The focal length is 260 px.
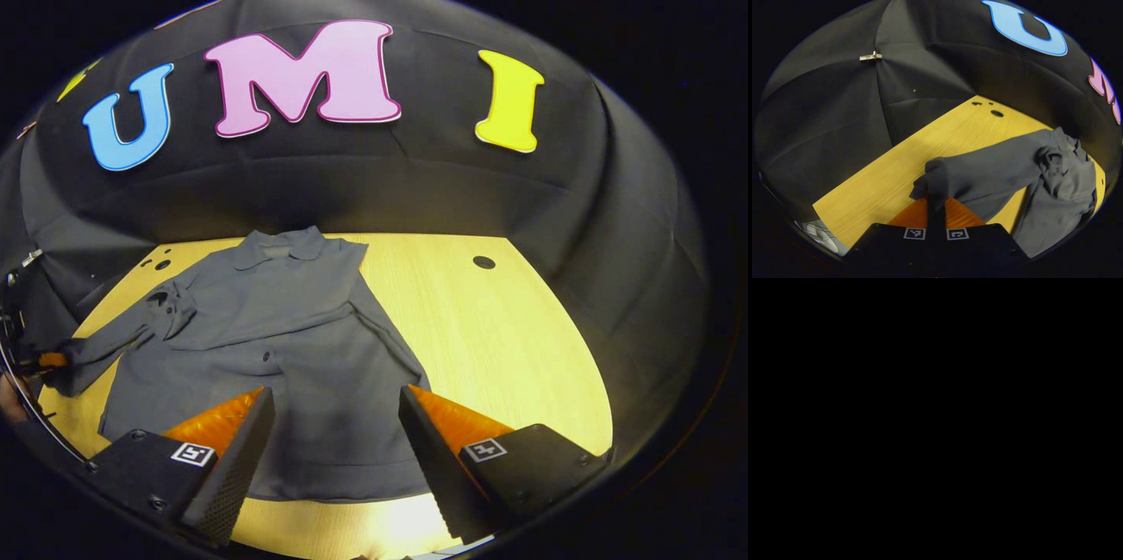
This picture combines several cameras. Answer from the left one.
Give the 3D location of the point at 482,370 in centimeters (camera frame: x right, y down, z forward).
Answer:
(16.0, 14.1, 31.1)

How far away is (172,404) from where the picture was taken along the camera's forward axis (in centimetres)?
21.6

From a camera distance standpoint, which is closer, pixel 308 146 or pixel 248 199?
pixel 308 146

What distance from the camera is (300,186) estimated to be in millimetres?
505

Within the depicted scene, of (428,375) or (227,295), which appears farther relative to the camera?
(227,295)

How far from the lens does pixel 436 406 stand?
113mm

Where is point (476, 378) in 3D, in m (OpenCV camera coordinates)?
(0.147, 0.149, 0.302)

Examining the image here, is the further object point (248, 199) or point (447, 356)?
point (248, 199)

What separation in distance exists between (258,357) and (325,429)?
0.14 m

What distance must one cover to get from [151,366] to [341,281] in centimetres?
38.4

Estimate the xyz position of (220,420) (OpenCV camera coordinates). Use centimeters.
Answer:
(-6.9, 7.6, 8.4)

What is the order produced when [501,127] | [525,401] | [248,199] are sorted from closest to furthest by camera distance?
[525,401], [501,127], [248,199]

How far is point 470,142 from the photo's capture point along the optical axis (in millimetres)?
421

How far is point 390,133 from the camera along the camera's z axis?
40.9 centimetres

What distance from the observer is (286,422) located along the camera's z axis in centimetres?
23.4

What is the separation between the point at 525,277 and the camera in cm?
50.0

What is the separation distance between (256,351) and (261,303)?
127mm

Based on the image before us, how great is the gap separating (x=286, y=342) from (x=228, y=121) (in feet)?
1.58

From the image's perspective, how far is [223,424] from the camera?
0.265ft

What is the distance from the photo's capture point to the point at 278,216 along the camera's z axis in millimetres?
580

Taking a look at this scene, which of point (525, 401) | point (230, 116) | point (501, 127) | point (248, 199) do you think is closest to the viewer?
point (525, 401)

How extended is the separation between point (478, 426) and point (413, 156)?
521 millimetres

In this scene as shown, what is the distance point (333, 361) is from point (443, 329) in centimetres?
18.2
